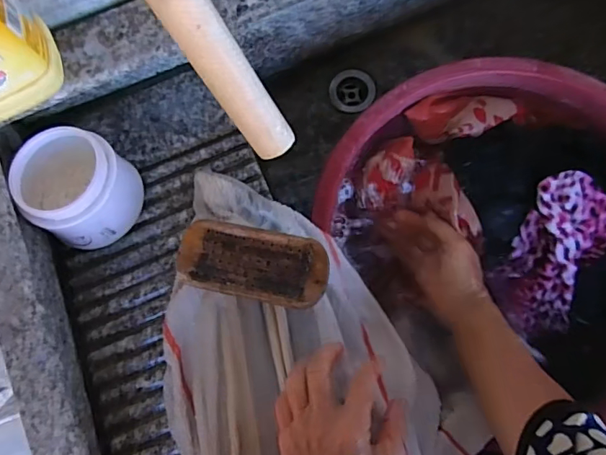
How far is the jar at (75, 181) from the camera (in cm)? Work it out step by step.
Edge pixels: (8, 187), (144, 187)
Actual size ≈ 12.6 cm
Size in the image = 144 - 8 = 136 px
Focal length ≈ 500 px
Distance from the camera = focal length * actual size / size in the image = 500 * 12.6 / 136 = 46.3 cm
